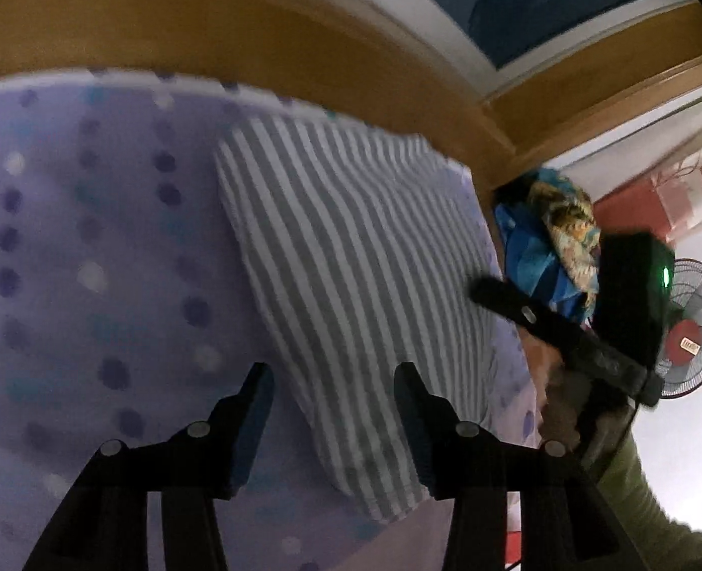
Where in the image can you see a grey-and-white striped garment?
[350,273]

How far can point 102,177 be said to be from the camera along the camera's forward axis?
0.281 feet

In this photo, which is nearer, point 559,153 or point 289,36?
point 289,36

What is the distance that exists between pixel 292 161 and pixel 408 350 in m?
0.120

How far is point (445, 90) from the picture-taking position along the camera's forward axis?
20.3cm

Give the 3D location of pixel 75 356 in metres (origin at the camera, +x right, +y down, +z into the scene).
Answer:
(-0.086, 0.022, 0.066)

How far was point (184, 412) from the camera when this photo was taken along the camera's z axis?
9.0 centimetres

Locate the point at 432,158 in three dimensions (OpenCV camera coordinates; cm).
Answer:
(8.1, -12.4, 27.9)

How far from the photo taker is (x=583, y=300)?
431 millimetres

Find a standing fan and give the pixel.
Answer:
[692, 339]

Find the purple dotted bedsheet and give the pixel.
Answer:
[59, 253]

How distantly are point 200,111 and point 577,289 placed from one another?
1.806 feet

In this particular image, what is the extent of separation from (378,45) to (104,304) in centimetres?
18.9

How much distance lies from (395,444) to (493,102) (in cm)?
47.6

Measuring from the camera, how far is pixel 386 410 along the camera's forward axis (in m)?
0.145

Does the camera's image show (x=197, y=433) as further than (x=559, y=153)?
No

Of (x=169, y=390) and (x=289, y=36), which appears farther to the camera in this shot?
(x=289, y=36)

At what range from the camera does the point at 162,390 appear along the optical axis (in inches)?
3.38

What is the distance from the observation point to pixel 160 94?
10.8cm

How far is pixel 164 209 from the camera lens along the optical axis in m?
0.103
